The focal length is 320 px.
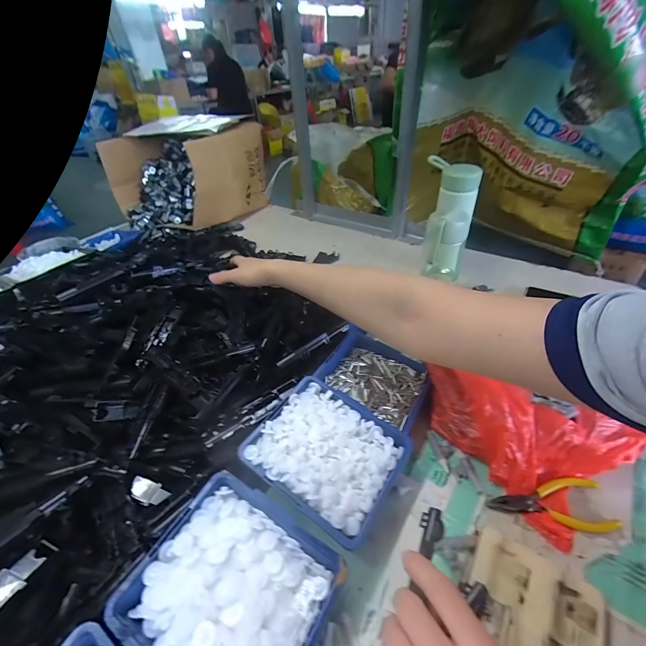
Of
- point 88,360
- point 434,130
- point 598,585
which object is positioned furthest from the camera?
point 434,130

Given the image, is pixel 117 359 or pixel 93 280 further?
pixel 93 280

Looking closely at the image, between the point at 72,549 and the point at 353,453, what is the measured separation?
10.40 inches

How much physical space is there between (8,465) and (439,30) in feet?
2.663

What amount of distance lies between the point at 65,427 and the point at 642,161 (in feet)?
2.920

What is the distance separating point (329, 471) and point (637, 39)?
0.644 metres

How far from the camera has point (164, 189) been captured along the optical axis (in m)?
0.899

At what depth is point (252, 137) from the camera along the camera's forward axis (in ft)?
2.756

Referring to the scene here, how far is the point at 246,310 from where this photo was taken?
1.643 ft

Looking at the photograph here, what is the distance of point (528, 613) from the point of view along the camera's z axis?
0.251 meters

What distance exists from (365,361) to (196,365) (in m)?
0.226

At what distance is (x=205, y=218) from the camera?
82.8 centimetres

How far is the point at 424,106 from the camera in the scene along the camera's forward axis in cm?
63.1

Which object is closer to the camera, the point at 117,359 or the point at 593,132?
the point at 117,359

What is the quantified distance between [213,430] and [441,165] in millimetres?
562

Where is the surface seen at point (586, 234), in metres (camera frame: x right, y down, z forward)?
(0.561, -0.189, 0.686)

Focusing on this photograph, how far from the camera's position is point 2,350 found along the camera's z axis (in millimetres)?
412

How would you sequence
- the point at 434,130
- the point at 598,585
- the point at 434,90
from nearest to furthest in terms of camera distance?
the point at 598,585, the point at 434,90, the point at 434,130

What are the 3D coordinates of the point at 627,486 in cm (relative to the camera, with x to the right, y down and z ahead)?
(31.7, 17.0, 33.5)

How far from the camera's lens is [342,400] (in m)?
0.366

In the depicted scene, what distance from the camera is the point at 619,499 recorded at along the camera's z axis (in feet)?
1.071

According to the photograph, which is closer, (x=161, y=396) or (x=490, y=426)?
(x=490, y=426)

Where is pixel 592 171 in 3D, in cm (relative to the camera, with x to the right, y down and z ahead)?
(49.2, -27.5, 58.8)
